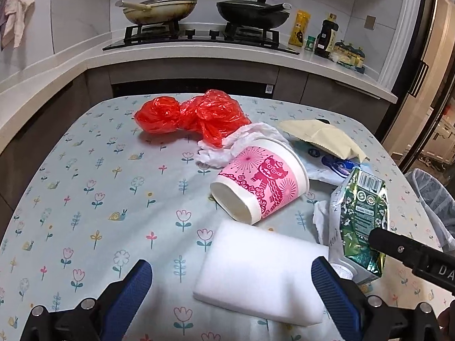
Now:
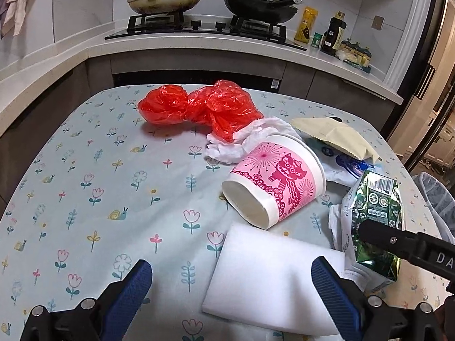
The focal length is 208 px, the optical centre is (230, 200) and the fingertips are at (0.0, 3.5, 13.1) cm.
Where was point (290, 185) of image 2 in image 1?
[271, 184]
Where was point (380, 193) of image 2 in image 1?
[368, 191]
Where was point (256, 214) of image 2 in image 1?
[241, 212]
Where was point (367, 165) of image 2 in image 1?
[353, 164]
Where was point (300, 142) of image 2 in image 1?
[283, 145]
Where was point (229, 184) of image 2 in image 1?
[216, 186]
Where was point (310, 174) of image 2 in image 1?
[292, 174]
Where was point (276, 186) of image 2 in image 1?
[258, 186]
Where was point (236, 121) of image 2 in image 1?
[225, 128]
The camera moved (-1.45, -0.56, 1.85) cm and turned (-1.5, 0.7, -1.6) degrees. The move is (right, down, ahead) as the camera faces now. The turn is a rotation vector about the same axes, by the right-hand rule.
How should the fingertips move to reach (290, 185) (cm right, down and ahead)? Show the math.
In image 1: (271, 184)
Lens distortion: small
With the camera's turn undone = (271, 184) rotated by (1.5, -0.7, 1.6) degrees = (269, 180)
Parallax in x = 269 - 290 = -21 px
Pixels from centre = 269 - 230 = 39 px
Depth = (focal length × move right - pixels from centre × move ahead) / parallax = (208 × (-1.45) - 39 × 1.85) / (-21) = (-301.6 - 72.15) / (-21) = -373.75 / (-21) = 17.8 cm
Right of the camera ≈ 5.3 cm
Down from the camera ≈ -1.3 cm
From the fingertips = (right, down, depth) - fingertips = (5.3, -1.3, 17.8) - (0.0, 3.5, 13.1) = (5.3, -4.8, 4.7) cm
If I closed now, would that point be between the fingertips? no
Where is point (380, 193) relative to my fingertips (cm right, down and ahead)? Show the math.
In image 1: (368, 191)
Lens distortion: too large to triangulate
Estimated depth ≈ 17.3 cm
Right of the camera ≈ 15.4 cm
Down from the camera ≈ -0.7 cm
From the fingertips = (right, down, depth) - fingertips = (15.4, -0.7, 17.3) - (0.0, 3.5, 13.1) = (15.4, -4.2, 4.2) cm
If I closed now, would that point be between the fingertips? no
